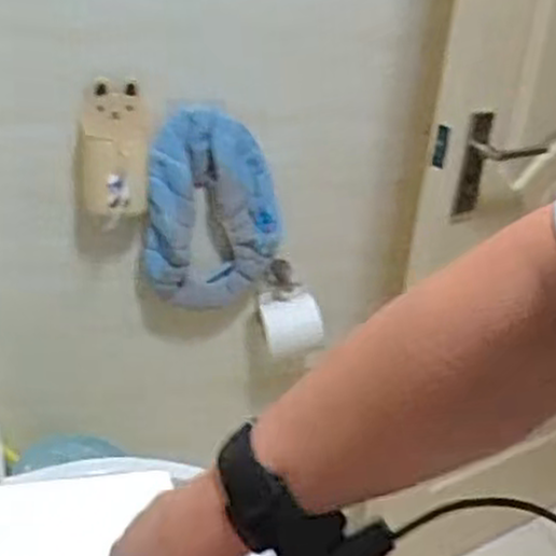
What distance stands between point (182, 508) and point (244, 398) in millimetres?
1274

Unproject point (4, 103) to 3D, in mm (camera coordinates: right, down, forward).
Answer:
(-485, -309, 1413)

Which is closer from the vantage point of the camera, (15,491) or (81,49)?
(15,491)

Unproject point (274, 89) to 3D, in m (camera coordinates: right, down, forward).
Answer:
(-0.007, -0.356, 1.541)

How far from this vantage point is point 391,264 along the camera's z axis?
173.7 centimetres

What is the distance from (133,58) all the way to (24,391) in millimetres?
666

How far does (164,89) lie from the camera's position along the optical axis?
4.769 ft

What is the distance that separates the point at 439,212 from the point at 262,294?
44.7 cm

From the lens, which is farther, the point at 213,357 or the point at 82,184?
the point at 213,357

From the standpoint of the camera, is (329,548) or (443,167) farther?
(443,167)

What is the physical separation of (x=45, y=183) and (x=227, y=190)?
34.5 centimetres

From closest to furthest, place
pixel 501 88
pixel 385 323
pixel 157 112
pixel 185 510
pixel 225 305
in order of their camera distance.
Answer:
pixel 385 323
pixel 185 510
pixel 501 88
pixel 157 112
pixel 225 305

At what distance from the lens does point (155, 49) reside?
1452mm

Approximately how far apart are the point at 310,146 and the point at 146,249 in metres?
0.378

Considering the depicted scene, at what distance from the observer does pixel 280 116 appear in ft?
5.112

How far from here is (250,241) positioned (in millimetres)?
1612

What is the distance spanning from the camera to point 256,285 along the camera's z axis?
164.5cm

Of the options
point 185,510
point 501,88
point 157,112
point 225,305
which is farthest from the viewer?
point 225,305

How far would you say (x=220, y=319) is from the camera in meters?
1.648

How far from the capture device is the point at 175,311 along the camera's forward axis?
5.253 feet

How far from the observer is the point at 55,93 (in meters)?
1.450

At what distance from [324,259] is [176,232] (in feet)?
1.065

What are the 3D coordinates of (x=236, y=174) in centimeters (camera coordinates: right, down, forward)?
(-7.9, -19.9, 156.3)
